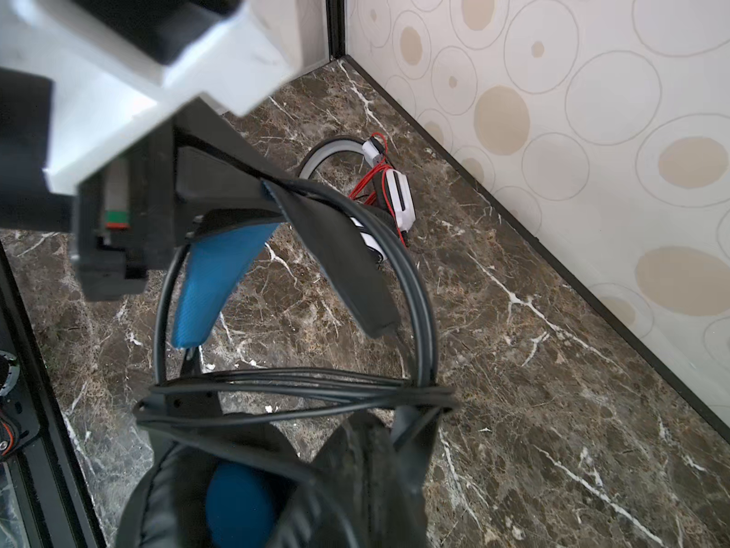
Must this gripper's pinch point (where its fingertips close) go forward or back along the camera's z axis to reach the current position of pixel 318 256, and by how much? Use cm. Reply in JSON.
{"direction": "forward", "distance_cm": 4.9}

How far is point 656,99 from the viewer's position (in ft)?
1.108

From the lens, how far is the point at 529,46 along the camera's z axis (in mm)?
413

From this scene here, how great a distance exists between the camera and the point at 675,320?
44.7 cm

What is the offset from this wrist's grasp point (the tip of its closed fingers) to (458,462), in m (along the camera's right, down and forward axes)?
(0.123, 0.182, 0.310)

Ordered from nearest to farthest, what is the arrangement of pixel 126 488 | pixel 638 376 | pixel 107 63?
pixel 107 63
pixel 126 488
pixel 638 376

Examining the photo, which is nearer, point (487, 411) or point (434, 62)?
point (487, 411)

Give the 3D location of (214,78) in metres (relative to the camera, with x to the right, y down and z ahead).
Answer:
(-0.037, -0.045, 0.076)

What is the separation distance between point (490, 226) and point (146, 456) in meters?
0.600

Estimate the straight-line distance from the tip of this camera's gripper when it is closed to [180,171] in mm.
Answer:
115

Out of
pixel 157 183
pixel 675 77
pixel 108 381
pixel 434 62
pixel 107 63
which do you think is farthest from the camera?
pixel 434 62

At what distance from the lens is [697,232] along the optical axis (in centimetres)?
37.1

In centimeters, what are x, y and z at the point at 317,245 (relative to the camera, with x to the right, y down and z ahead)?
(-2.2, -1.3, 14.7)

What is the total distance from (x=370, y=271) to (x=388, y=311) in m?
0.022

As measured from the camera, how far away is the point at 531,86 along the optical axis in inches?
17.25

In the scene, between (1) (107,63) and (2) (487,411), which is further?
(2) (487,411)

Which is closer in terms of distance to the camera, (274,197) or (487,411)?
(274,197)

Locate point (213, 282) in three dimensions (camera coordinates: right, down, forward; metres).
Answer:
(-0.094, 0.005, 0.190)

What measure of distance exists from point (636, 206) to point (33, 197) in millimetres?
571

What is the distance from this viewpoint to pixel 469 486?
396 millimetres

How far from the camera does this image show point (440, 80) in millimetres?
557

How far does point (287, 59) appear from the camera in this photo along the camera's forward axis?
75mm

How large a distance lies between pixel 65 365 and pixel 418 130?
0.692 m

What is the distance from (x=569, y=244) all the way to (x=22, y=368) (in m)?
0.834

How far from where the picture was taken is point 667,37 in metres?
0.306

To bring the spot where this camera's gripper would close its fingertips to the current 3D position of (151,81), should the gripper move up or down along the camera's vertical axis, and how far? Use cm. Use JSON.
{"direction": "up", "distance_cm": 9.2}

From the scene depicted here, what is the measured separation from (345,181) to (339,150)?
0.171ft
